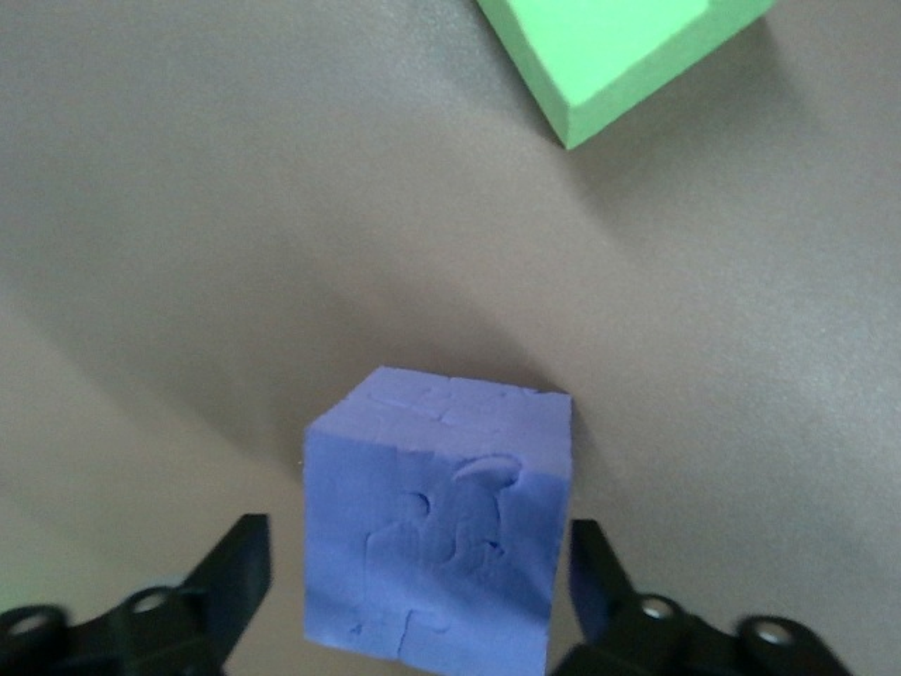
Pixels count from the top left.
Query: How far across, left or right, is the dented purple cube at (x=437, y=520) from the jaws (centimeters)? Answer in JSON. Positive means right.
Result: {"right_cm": 0.6}
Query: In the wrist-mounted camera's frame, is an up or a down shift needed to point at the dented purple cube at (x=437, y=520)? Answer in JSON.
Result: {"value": "up"}
